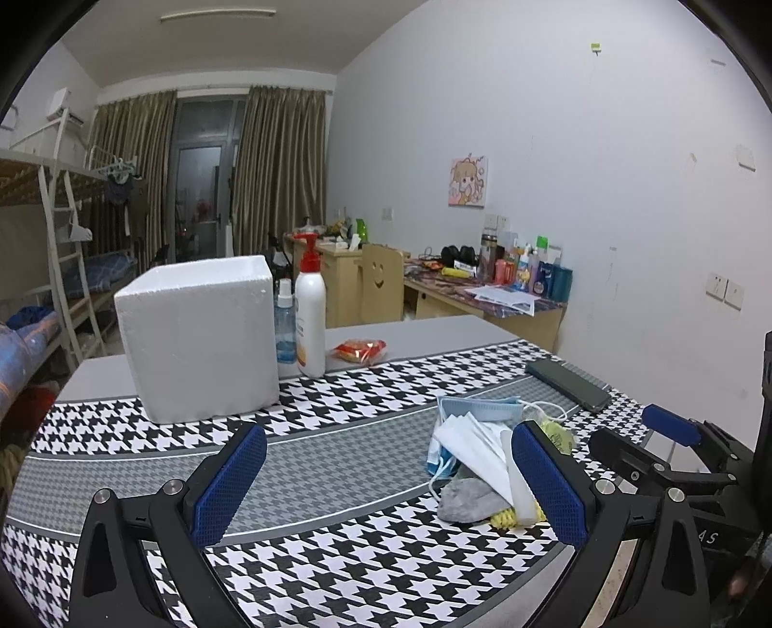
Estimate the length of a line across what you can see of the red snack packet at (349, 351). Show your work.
Physical size ≈ 8.1 cm
Endpoints: (332, 351), (382, 352)
Size in pixels = √((382 - 332)² + (352 - 351)²) = 50 px
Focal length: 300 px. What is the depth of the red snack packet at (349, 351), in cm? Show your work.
Depth = focal length × physical size / size in pixels = 300 × 8.1 / 50 = 48.6 cm
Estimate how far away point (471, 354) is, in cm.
53.4
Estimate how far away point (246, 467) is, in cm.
8.6
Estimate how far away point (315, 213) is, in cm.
353.1
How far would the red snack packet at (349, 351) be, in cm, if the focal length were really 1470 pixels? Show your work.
Depth = focal length × physical size / size in pixels = 1470 × 8.1 / 50 = 238.1 cm
